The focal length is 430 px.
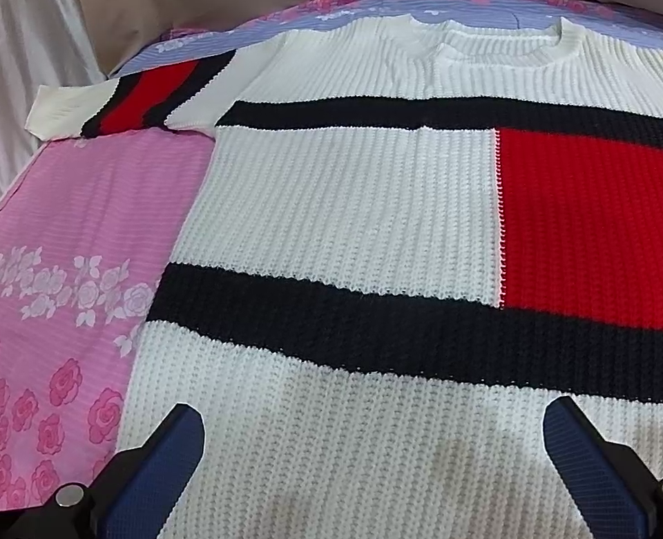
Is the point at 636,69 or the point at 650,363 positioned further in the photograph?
the point at 636,69

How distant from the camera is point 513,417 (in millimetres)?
189

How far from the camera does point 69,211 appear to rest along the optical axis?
37.8cm

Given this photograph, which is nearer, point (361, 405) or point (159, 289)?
point (361, 405)

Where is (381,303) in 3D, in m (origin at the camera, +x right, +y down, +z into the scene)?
(0.028, 0.019, 0.235)

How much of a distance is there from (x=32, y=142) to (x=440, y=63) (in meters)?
0.573

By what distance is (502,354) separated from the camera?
20.3 cm

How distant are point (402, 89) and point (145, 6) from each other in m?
0.515

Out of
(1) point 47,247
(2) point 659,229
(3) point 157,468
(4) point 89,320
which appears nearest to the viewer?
(3) point 157,468

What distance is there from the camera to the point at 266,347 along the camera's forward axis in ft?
0.774

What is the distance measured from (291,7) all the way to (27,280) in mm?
569

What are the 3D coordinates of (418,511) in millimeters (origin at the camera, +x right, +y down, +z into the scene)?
(39, 114, 173)

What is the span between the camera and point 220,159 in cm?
34.1

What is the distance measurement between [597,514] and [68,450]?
29.3 centimetres

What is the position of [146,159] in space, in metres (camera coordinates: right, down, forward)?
(-0.190, -0.111, 0.393)

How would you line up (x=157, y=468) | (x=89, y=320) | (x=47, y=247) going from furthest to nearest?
(x=47, y=247), (x=89, y=320), (x=157, y=468)

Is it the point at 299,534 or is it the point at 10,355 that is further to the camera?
the point at 10,355

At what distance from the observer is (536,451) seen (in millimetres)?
176

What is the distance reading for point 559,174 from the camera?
10.34 inches

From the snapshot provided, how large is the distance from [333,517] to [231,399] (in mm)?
85

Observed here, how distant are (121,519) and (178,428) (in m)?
0.032

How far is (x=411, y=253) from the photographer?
0.829 feet

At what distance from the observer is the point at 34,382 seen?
26.5cm
